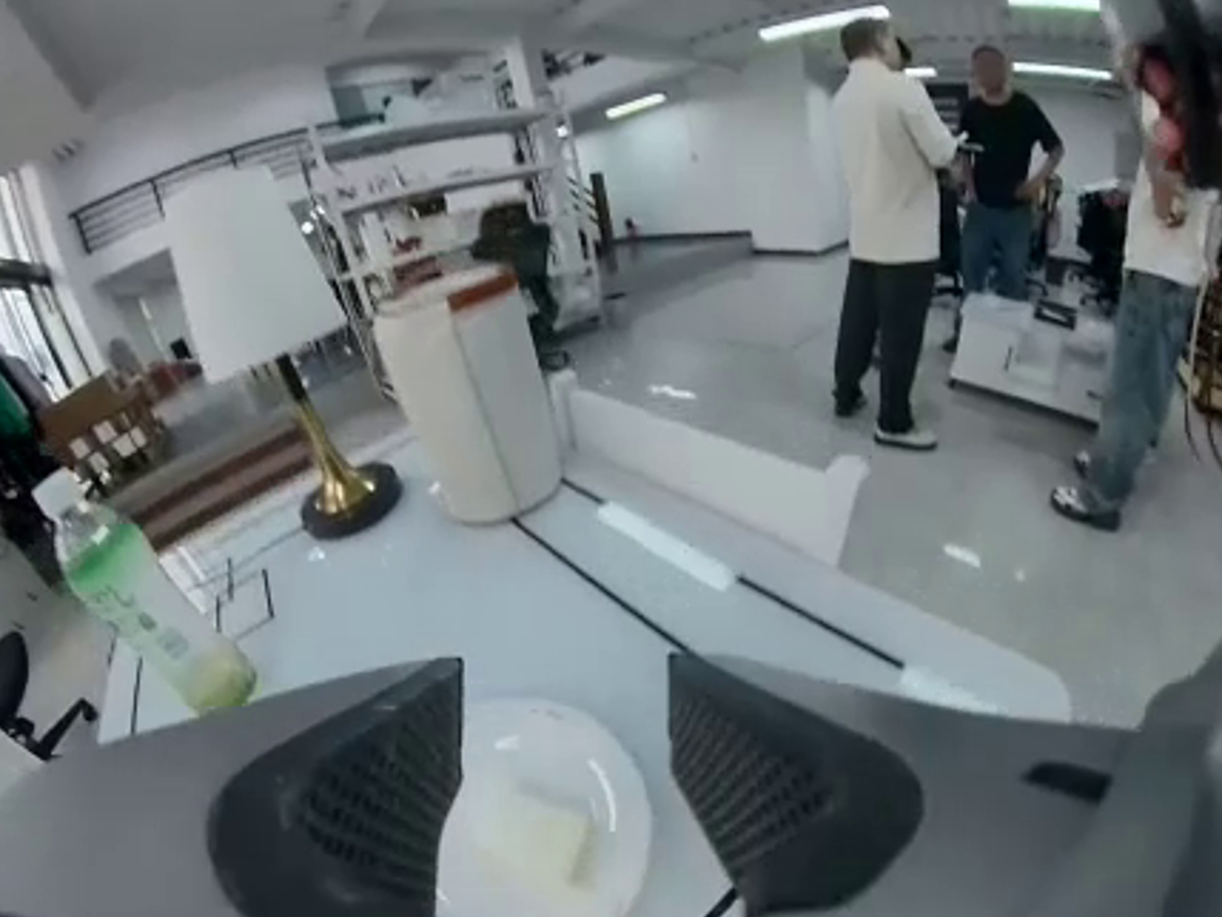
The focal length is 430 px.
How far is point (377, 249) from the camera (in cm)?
269.0
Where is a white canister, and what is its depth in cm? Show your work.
Location: (477, 397)
Endpoints: (405, 418), (541, 377)
Apparent span = √((541 - 405)² + (418 - 377)²) = 142 px
Physical span ≈ 12.9 cm
Distance from the camera = focal length × physical span / apparent span = 430 × 12.9 / 142 = 39.1 cm
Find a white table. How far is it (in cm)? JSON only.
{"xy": [354, 599], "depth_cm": 36.9}
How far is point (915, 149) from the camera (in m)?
1.00
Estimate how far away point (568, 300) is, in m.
3.54
